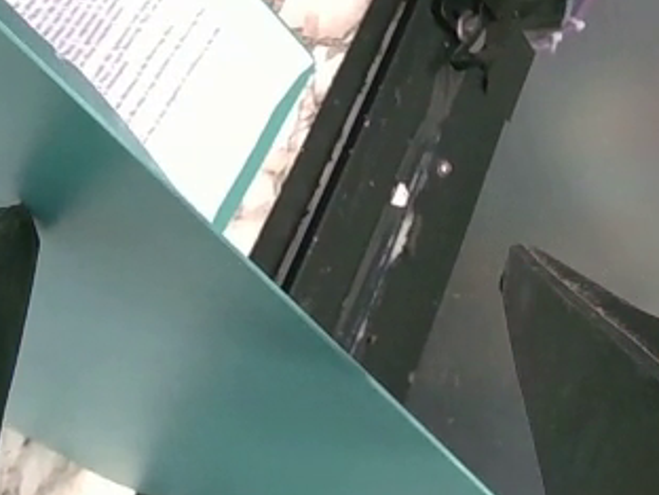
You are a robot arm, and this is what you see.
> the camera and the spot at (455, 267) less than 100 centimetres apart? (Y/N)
Y
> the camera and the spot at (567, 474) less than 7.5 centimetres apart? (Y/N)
N
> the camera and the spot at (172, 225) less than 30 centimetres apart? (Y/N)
Y
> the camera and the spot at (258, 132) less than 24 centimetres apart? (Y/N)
N
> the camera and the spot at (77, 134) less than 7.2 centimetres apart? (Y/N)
N
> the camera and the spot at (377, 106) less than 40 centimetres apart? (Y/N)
N
